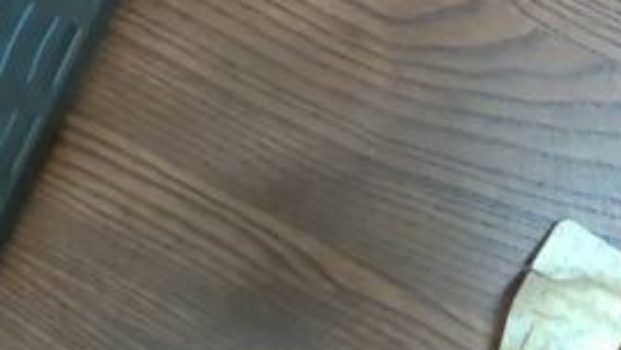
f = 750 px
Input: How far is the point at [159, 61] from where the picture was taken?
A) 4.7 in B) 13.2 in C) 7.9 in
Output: B) 13.2 in
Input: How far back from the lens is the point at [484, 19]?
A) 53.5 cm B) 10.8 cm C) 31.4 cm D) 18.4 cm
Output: C) 31.4 cm
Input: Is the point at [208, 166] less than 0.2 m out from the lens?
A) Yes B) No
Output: B) No
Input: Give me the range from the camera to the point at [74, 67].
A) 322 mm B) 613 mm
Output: A) 322 mm
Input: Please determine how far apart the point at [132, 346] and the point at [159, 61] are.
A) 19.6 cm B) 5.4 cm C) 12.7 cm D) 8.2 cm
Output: C) 12.7 cm
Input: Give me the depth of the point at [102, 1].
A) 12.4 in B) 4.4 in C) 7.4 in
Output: A) 12.4 in
